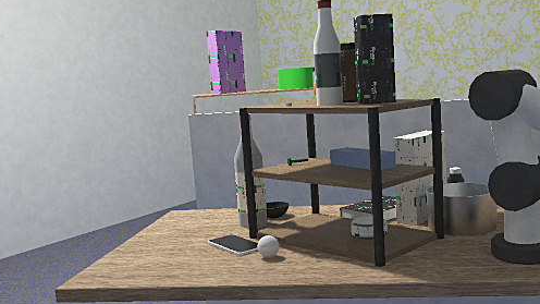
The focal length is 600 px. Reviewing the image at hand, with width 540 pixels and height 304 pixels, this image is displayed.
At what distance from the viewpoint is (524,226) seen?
1.172 metres

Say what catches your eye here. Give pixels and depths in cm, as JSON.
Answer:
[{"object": "bottle", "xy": [327, 59], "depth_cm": 133.2}, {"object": "ball", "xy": [268, 246], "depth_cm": 132.1}, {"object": "can", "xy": [365, 227], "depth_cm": 137.2}, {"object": "phone", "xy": [234, 244], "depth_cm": 144.3}]

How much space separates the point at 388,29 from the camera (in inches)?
50.66

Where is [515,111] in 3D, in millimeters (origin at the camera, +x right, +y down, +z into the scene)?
(486, -80, 1164)

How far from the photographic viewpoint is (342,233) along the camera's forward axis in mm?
1442

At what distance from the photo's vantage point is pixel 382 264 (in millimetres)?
1221

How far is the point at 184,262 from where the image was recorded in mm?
1366

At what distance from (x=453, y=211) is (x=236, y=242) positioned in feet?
1.707

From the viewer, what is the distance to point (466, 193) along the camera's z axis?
1526mm

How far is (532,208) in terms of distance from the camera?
1165 millimetres

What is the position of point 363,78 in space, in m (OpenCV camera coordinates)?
(0.203, -0.158, 1.302)

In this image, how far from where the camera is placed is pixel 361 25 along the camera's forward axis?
1280mm
